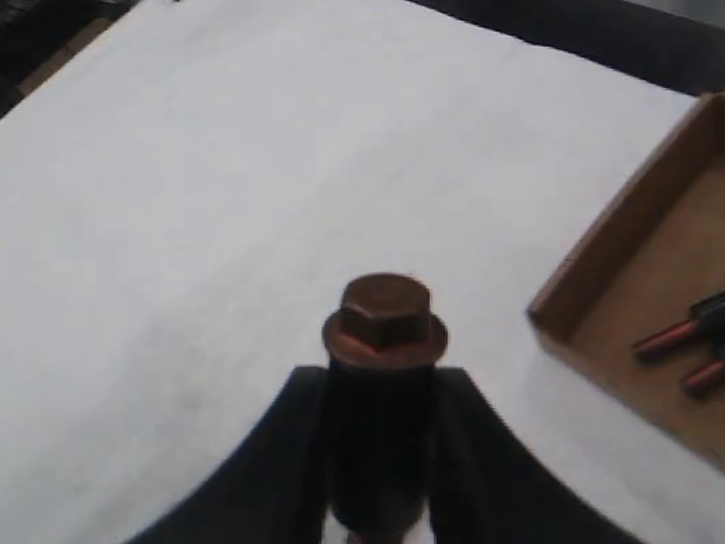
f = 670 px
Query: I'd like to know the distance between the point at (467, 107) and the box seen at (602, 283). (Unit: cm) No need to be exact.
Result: 16 centimetres.
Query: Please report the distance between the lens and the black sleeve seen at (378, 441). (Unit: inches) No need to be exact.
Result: 4 inches.
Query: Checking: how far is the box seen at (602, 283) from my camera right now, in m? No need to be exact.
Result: 0.34 metres.
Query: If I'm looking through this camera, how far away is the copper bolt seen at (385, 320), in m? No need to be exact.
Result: 0.10 metres.
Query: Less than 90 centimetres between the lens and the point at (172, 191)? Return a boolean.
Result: True
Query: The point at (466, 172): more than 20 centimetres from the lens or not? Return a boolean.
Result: True
